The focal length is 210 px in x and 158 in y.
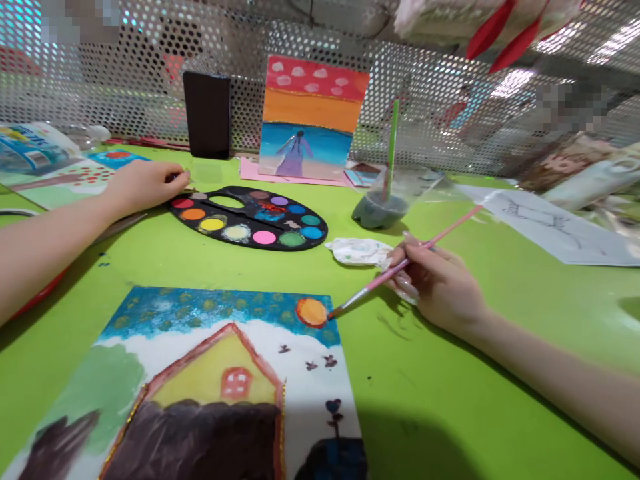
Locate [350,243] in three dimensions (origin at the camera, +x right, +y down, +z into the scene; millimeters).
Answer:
(34, 6, 268)

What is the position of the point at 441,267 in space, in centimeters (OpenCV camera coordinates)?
(9.4, 2.9, 19.0)

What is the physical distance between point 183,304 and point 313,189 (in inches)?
12.25

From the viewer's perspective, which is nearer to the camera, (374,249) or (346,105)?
(374,249)

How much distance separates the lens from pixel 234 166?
38.2 centimetres

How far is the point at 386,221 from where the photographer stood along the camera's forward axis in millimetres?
318

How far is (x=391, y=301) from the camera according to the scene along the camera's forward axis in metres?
0.235

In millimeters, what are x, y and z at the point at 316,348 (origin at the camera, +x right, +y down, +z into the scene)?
(-4, 111, 167)

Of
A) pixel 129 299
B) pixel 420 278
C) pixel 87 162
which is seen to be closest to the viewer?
pixel 129 299

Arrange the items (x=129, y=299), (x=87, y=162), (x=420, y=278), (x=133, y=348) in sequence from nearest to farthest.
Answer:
(x=133, y=348) → (x=129, y=299) → (x=420, y=278) → (x=87, y=162)

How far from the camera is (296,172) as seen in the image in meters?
0.402

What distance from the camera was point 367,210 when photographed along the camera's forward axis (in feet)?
1.042

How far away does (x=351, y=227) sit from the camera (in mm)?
323

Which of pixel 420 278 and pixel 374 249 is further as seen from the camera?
pixel 374 249

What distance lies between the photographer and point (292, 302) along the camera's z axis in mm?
192

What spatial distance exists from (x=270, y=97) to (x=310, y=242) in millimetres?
327

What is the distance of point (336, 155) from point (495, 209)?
361mm

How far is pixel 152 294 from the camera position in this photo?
0.511 feet

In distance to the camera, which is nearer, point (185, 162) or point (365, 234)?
point (365, 234)

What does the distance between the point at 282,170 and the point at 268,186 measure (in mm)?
72

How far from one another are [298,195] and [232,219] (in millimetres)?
134

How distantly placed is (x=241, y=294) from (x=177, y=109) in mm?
476

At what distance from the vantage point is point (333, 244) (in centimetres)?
26.6
